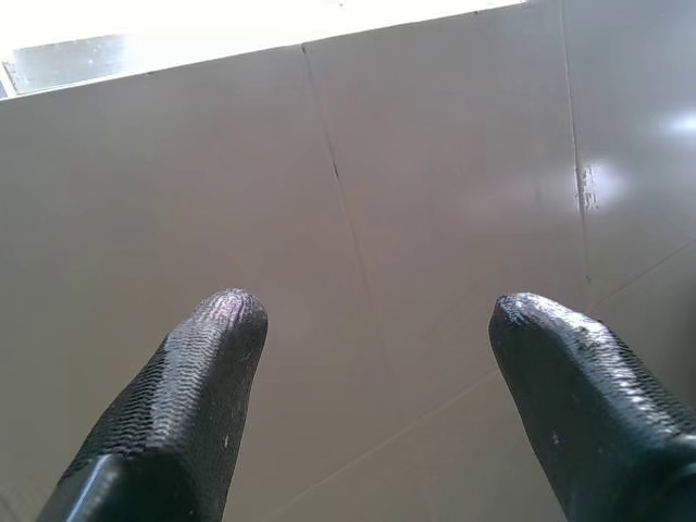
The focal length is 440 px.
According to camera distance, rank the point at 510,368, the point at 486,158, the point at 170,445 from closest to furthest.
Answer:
the point at 170,445, the point at 510,368, the point at 486,158

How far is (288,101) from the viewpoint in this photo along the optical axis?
0.728ft

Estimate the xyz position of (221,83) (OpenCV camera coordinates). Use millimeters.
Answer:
(-60, -82, 205)

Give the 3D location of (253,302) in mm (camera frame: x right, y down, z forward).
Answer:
(-21, 9, 94)

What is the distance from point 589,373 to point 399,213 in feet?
0.679

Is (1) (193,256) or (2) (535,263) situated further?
(2) (535,263)

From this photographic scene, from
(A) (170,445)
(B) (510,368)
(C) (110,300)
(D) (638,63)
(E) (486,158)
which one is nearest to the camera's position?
(A) (170,445)

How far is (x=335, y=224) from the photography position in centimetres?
24.9

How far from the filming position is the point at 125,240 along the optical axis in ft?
0.660

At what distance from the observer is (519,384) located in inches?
3.50

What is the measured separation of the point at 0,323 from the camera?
0.186 metres

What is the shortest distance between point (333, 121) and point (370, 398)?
17.4 cm

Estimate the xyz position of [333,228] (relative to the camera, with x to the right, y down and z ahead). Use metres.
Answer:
(-0.010, -0.017, 0.249)

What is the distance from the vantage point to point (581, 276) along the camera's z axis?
36.9cm

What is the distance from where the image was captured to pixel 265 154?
0.729 ft

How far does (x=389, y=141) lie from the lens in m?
0.254

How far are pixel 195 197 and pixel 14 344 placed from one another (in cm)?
9.9

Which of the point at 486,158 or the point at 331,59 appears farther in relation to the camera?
the point at 486,158

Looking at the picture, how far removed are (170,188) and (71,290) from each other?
0.205ft

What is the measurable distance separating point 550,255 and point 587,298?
7.0cm

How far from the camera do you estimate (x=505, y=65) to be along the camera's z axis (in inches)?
11.11

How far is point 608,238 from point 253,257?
0.308 m

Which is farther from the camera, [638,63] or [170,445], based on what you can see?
[638,63]
